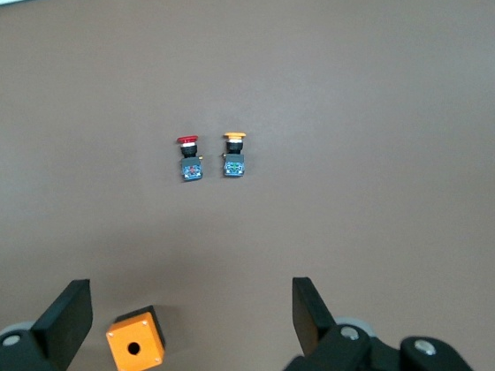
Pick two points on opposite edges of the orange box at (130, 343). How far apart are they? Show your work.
True span: about 8.5 cm
Edge pixels: (110, 350), (161, 333)
Apparent span = sqrt((161 - 110)^2 + (350 - 333)^2) = 54 px
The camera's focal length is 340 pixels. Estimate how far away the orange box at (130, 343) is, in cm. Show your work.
Depth = focal length * true span / apparent span = 340 * 8.5 / 54 = 53.5 cm
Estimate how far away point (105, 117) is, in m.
0.631
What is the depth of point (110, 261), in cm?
62.7
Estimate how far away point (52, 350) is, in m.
0.114
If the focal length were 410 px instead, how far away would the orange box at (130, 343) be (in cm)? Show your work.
Depth = focal length * true span / apparent span = 410 * 8.5 / 54 = 64.5 cm
